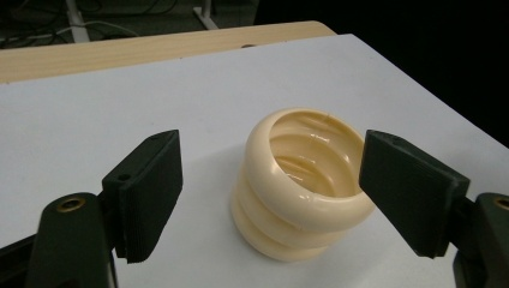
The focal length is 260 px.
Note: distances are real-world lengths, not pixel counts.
(1) How much is the distance from the point at <211, 271> to the point at <330, 259>?
Solution: Approximately 10.9 cm.
(2) Which would the camera see as farther away: the point at <316, 181> or the point at <364, 120>?
Solution: The point at <364, 120>.
(3) Which object has the greater depth, the point at <330, 259> or the point at <243, 107>?
Solution: The point at <243, 107>.
(4) Does the point at <23, 64> appear deeper in the image than the point at <211, 271>? Reply YES or NO.
Solution: YES.
(5) Give me the direct distance from the point at <364, 120> to the point at <243, 107>.
Solution: Approximately 17.8 cm.
(6) what is distance of the point at <115, 64> to the camera
Solution: Approximately 36.9 cm.
(7) I want to know how far the point at <23, 64> is from the point at <316, 181>.
Solution: Approximately 38.9 cm.
